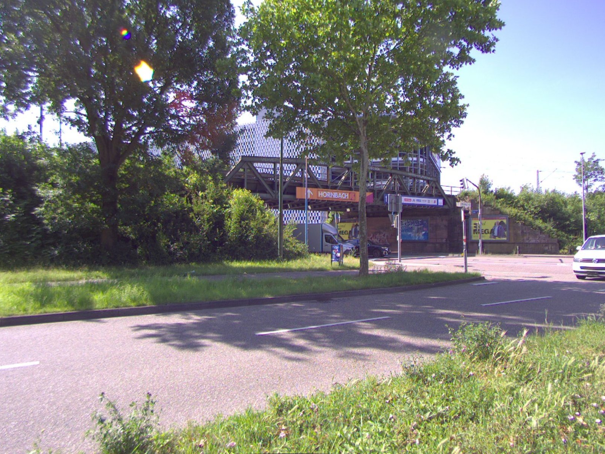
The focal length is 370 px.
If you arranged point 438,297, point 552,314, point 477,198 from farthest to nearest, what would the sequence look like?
point 477,198 > point 438,297 > point 552,314

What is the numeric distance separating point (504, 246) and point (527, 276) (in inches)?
1160

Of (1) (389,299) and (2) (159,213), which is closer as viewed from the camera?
(1) (389,299)

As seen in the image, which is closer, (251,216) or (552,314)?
(552,314)

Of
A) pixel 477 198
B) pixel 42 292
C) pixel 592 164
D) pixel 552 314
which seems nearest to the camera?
pixel 552 314

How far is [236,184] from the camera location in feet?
108

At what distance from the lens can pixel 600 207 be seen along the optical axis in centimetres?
5162

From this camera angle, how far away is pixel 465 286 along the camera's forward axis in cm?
1254

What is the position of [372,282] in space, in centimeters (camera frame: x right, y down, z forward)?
(220, 169, 1187)

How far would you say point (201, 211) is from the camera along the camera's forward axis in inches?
910

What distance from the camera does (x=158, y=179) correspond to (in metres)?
18.2

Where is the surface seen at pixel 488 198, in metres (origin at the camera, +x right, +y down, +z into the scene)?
(21.55, -3.12, 43.99)

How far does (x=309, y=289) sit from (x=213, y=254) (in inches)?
462

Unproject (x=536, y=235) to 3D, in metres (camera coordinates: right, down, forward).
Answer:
(25.18, 0.85, 40.87)

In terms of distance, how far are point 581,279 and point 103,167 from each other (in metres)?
21.6

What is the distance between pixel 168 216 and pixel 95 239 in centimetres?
450

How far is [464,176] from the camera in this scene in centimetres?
3051

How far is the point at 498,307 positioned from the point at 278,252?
14.7m

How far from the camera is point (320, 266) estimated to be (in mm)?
18679

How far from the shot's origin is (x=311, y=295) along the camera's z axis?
34.0 ft

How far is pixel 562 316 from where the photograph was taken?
7.35 metres

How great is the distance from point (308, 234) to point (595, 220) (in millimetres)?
33232

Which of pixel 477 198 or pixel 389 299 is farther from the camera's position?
pixel 477 198
